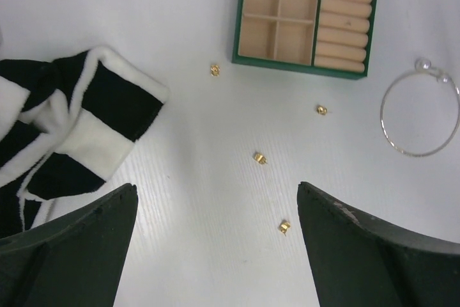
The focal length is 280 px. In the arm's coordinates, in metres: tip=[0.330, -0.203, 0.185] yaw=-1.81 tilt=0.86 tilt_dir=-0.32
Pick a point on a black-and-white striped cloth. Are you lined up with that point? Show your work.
Black-and-white striped cloth: at (46, 121)
Where the gripper would land, going straight down: (203, 166)
Gap right in the image: about -0.152 m
Gap up in the image: about 0.048 m
Image right, in the arm's axes = (cos(yaw), sin(yaw)) = (cos(-1.81), sin(-1.81)) = (-0.237, -0.972)
Image up, in the arm's axes = (-sin(yaw), cos(yaw)) = (0.972, -0.237)
Move = gap right * image right + gap up * image up = -0.152 * (-0.237, -0.972) + 0.048 * (0.972, -0.237) = (0.083, 0.136) m
Goal = tip + move = (0.330, -0.203) + (0.083, 0.136) = (0.413, -0.067) m
Length of the move = sqrt(0.083^2 + 0.136^2) = 0.159 m
Lined up (within 0.02 m)? 0.159 >= 0.02, so no
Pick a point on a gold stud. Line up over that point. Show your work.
Gold stud: at (259, 158)
Where the gripper would land, going straight down: (203, 166)
Gap right in the image: about 0.066 m
Gap up in the image: about 0.008 m
Image right, in the arm's axes = (cos(yaw), sin(yaw)) = (cos(-1.81), sin(-1.81)) = (-0.237, -0.972)
Image up, in the arm's axes = (-sin(yaw), cos(yaw)) = (0.972, -0.237)
Move = gap right * image right + gap up * image up = 0.066 * (-0.237, -0.972) + 0.008 * (0.972, -0.237) = (-0.008, -0.066) m
Goal = tip + move = (0.330, -0.203) + (-0.008, -0.066) = (0.322, -0.269) m
Length of the move = sqrt((-0.008)^2 + (-0.066)^2) = 0.066 m
Lined up before the move (within 0.02 m)? 0.066 >= 0.02, so no
